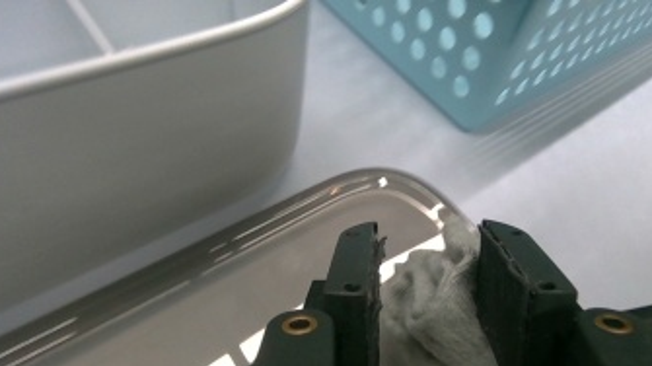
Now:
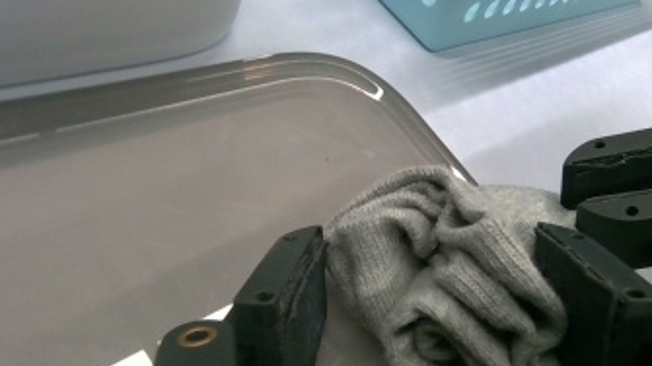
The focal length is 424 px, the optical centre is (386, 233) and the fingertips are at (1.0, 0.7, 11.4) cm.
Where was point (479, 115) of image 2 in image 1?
[518, 191]
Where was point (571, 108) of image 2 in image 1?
[612, 161]
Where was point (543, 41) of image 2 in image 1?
[579, 92]
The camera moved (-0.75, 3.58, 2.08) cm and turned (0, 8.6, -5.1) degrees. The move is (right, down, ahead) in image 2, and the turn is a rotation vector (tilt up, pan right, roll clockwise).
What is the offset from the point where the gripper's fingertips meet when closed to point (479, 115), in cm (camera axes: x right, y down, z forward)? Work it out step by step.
In image 1: (518, 191)
Lens distortion: small
Without the rotation = (518, 191) rotated by (0, -8.6, 5.1) degrees = (454, 201)
Parallax in y = 201 - 115 = 86 px
Pixels from centre = 201 - 233 = -32 px
Depth = (focal length * move down - pixels from centre * move ahead) / parallax = (424 * 3.58 - (-32) * 2.08) / 86 = (1517.92 - (-66.56)) / 86 = 1584.48 / 86 = 18.4 cm
Right of the camera = (x - centre x) * depth / focal length = (479 - 386) * 18.4 / 424 = 4.0 cm
Down from the camera = (y - centre y) * depth / focal length = (115 - 233) * 18.4 / 424 = -5.1 cm
Offset = (right, down, depth) - fingertips = (4.0, -5.1, 18.4) - (1.0, 0.7, 11.4) = (3.0, -5.8, 7.0) cm
Between the fingers? no
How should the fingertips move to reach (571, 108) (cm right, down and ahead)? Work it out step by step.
In image 1: (612, 161)
Lens distortion: small
Without the rotation = (612, 161) rotated by (0, -8.6, 5.1) degrees = (541, 182)
Parallax in y = 182 - 108 = 74 px
Pixels from centre = 182 - 233 = -51 px
Depth = (focal length * move down - pixels from centre * move ahead) / parallax = (424 * 3.58 - (-51) * 2.08) / 74 = (1517.92 - (-106.08)) / 74 = 1624 / 74 = 21.9 cm
Right of the camera: about 9.7 cm
Down from the camera: about -6.6 cm
Offset = (right, down, depth) - fingertips = (9.7, -6.6, 21.9) - (1.0, 0.7, 11.4) = (8.7, -7.3, 10.5) cm
Between the fingers? no
